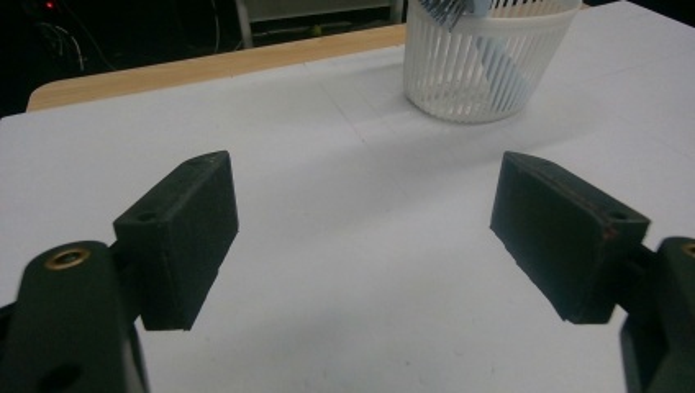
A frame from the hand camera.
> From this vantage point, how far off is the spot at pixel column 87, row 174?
Approx. 10.4 in
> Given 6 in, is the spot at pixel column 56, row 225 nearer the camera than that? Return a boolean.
False
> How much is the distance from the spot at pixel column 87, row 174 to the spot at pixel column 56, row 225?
Approx. 1.9 in
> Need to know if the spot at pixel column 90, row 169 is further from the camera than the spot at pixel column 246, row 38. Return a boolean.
False
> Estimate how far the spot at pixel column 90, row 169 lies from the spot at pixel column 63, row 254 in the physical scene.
Approx. 9.7 in
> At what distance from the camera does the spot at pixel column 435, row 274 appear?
Approx. 8.5 in
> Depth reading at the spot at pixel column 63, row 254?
Approx. 2.7 in
